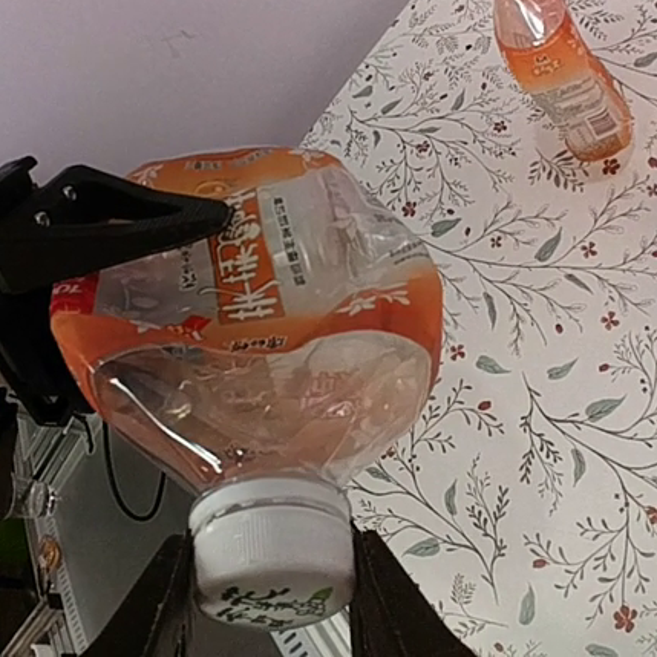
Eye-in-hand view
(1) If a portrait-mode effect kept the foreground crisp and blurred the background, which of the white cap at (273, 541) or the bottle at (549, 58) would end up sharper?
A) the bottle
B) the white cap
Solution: B)
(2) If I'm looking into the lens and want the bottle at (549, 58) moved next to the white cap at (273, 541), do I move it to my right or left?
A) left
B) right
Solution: B)
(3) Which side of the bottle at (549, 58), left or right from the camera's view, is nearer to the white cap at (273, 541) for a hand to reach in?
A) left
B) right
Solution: A)
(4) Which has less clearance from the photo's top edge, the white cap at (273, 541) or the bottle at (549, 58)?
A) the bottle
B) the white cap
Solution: A)
